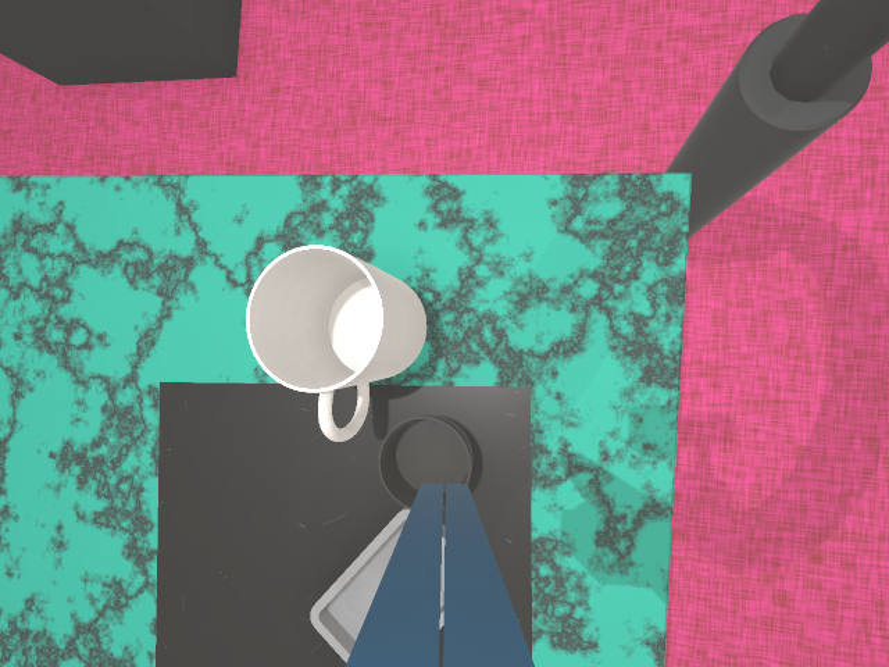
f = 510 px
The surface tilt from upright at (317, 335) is 1 deg.
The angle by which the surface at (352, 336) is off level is 0 deg.
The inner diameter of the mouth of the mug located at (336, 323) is 9.4 cm.
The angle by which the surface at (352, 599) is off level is 0 deg.
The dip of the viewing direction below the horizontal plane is 78 deg.
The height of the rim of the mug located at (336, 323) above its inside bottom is 12.5 cm.
